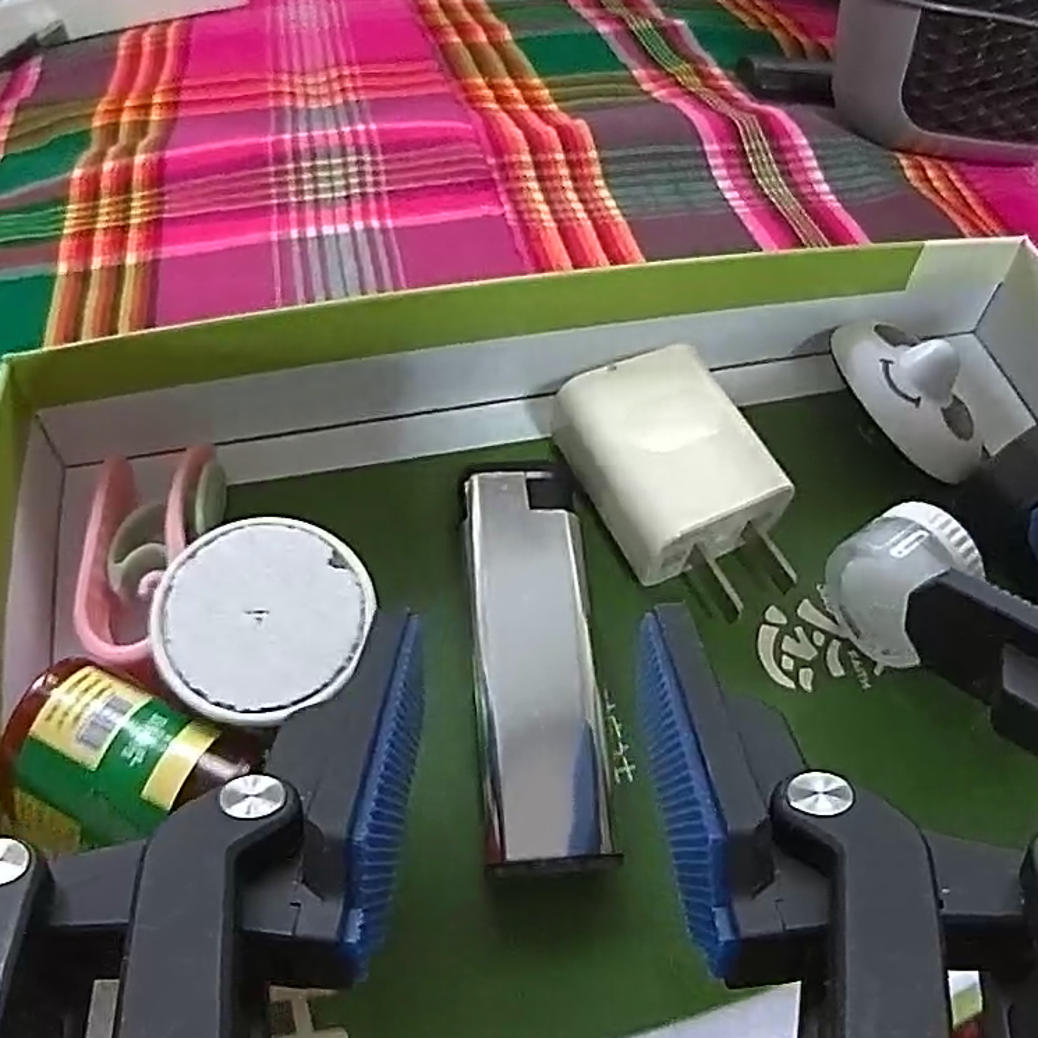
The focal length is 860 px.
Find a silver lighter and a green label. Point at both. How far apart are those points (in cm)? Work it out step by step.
Silver lighter: pixel (539, 690), depth ≈ 13.5 cm
Green label: pixel (107, 753), depth ≈ 10.1 cm
Offset across the image ≈ 5.9 cm
Depth offset = 13.5 - 10.1 = 3.4 cm
Straight-line distance = √(offset across the image² + depth offset²) = √(5.9² + 3.4²) = 6.8 cm
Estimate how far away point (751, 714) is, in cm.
9.4
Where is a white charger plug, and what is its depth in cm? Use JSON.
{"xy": [675, 460], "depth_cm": 15.6}
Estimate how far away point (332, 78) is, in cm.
28.2
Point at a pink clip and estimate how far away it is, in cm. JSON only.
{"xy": [107, 537], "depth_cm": 14.2}
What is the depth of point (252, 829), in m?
0.073
